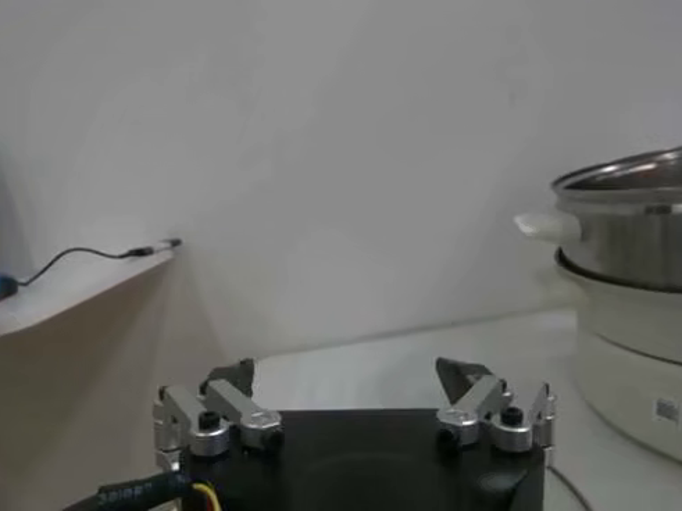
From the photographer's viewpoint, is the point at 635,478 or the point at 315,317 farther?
the point at 315,317

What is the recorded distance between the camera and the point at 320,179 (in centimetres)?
70.1

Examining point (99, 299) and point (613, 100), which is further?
point (99, 299)

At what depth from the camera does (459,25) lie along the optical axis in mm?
644

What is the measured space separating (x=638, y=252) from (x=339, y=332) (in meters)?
0.48

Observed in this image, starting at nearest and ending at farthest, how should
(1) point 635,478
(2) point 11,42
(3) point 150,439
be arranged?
(1) point 635,478 < (2) point 11,42 < (3) point 150,439

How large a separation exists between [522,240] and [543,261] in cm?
4.7

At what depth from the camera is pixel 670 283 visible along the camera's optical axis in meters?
0.33

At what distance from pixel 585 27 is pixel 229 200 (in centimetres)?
56.3

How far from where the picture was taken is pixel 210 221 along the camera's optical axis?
2.388 feet

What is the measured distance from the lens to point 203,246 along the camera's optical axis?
0.74m

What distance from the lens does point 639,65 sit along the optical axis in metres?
0.64

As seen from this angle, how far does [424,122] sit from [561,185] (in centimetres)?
26.0

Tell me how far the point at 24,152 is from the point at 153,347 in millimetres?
390

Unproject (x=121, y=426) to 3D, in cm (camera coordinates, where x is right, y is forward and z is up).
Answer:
(-40.3, 81.3, -31.4)

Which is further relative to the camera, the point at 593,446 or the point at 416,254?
the point at 416,254

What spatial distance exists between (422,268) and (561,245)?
0.30 m

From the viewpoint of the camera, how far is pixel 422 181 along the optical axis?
68.9cm

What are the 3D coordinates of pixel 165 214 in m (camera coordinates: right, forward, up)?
(-0.285, 0.732, 0.067)

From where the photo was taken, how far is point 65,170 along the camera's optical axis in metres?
0.73

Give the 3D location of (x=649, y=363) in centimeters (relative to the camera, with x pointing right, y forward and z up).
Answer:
(23.5, 35.4, -8.2)

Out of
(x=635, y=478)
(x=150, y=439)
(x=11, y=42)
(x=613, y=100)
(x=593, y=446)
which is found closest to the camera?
(x=635, y=478)

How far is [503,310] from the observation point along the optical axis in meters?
0.72
